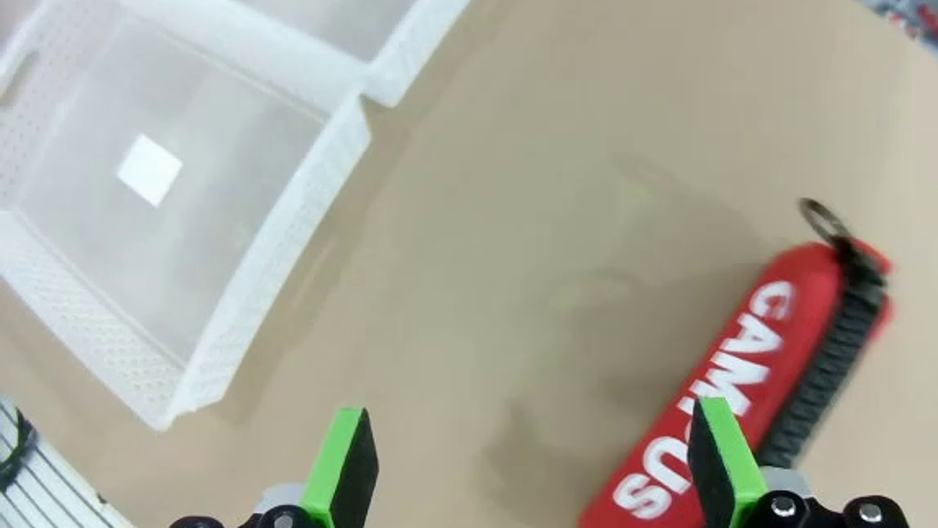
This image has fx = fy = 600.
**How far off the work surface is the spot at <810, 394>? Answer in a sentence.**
Its height is 4.1 in.

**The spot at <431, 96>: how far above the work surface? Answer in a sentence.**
It's 0.0 in up.

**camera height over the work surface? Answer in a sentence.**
It's 13.5 in up.

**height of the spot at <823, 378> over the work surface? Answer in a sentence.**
Its height is 4.1 in.

